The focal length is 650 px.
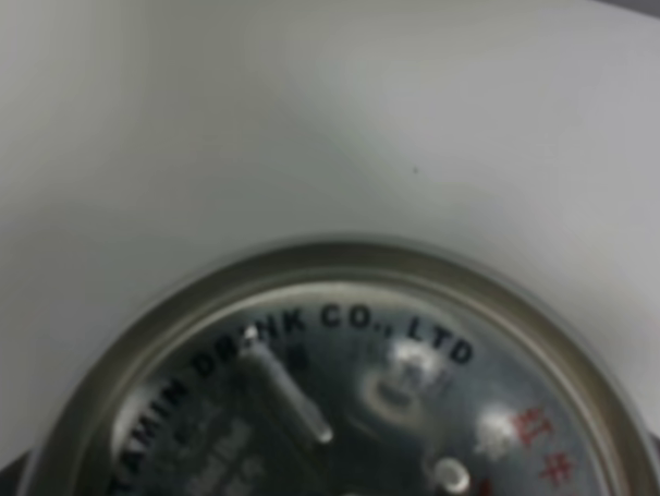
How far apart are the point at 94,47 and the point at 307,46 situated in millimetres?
57

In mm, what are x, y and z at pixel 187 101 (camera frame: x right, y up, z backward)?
(-37, 38, -172)

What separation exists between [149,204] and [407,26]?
81 mm

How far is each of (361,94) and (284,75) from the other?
0.067 ft

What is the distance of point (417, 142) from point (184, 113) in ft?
0.20

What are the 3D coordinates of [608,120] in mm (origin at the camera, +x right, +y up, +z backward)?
(69, 31, -165)

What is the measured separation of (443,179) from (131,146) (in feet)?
0.27

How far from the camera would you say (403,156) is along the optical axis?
0.17 meters

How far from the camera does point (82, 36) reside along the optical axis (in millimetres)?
176

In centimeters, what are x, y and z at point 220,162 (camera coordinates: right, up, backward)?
(-2.8, 2.2, -16.9)

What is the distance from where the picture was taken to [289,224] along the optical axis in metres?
0.17

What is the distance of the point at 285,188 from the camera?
0.17 metres

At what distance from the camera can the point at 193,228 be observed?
0.17m

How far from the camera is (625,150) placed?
16.3 centimetres

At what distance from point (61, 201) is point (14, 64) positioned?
0.131ft

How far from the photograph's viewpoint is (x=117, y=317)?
16.5 cm

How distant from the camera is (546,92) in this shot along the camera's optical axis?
0.546 feet

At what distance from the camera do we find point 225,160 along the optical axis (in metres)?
0.17
